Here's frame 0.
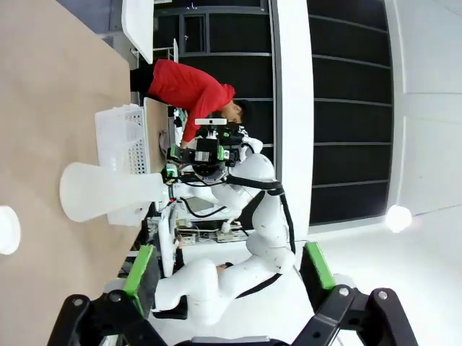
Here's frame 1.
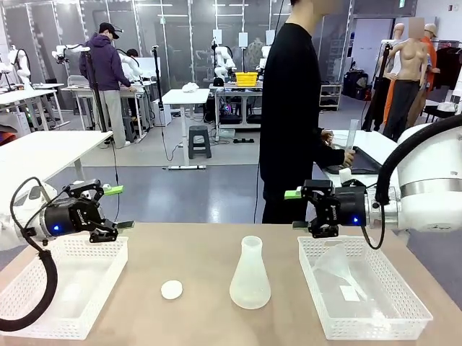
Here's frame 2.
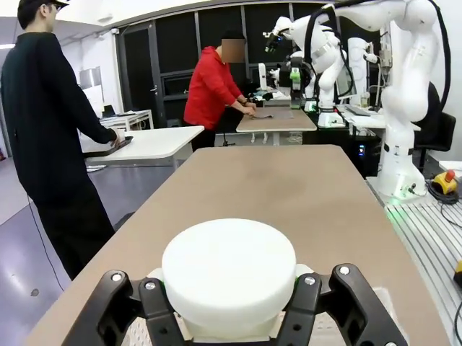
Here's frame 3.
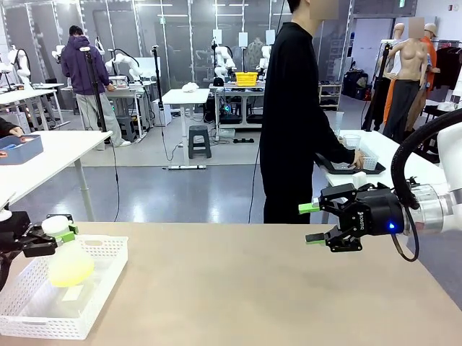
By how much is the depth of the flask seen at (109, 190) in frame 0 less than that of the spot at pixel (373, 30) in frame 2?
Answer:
0.27 m
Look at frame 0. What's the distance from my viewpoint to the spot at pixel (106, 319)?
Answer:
0.09 m
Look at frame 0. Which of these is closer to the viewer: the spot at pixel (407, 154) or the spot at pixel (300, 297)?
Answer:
the spot at pixel (300, 297)
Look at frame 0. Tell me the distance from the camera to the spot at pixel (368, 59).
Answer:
4.39 m
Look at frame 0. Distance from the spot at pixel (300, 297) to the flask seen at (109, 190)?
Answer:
3.64 m
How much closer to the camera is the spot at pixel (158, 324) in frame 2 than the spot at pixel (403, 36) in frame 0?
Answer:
3.86 m
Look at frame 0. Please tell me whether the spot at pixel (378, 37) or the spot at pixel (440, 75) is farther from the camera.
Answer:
the spot at pixel (378, 37)
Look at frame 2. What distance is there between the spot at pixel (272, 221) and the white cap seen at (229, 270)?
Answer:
0.45 m
